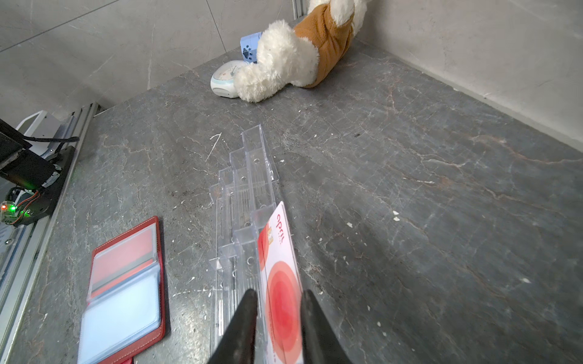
the red-orange circle located at (284, 294) distance (gripper tips)	3.9 cm
